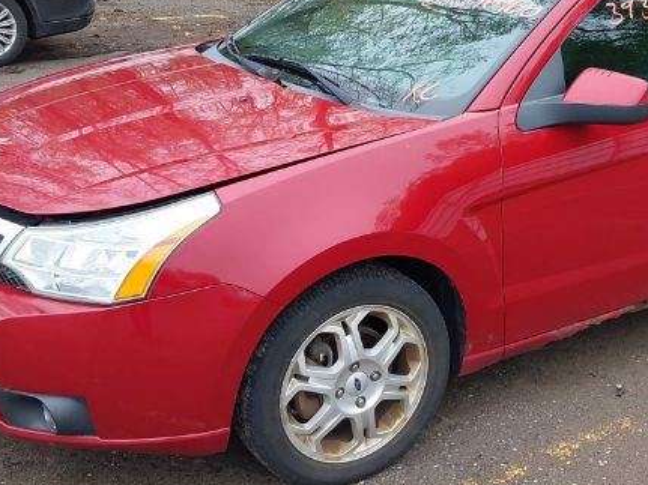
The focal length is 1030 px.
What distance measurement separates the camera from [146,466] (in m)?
3.25

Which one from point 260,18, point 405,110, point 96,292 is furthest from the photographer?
point 260,18

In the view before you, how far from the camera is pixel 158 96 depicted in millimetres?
3395

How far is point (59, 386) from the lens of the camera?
2.69m

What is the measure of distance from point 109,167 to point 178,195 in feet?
0.92

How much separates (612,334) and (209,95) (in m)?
1.92

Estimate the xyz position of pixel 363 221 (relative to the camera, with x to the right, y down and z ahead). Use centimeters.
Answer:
(11, -6, 281)

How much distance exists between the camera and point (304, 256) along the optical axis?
272cm

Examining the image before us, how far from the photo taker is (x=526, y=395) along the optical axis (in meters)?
3.65

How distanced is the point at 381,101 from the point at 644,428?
1427mm

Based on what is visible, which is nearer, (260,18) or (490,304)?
(490,304)

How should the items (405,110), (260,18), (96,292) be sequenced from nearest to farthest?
(96,292) < (405,110) < (260,18)

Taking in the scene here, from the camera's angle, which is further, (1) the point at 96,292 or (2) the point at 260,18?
(2) the point at 260,18

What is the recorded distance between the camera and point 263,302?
271cm

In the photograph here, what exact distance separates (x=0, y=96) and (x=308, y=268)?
1.61 metres

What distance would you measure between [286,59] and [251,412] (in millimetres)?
1335

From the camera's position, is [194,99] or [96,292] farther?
[194,99]

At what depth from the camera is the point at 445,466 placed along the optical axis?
322 cm

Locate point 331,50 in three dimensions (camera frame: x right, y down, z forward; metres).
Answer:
(0.03, -0.67, 3.57)

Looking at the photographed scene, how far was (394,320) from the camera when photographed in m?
3.03

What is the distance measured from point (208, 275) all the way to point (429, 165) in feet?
2.39

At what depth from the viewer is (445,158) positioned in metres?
2.97

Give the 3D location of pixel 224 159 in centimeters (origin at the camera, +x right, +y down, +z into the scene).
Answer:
(-27, -23, 282)
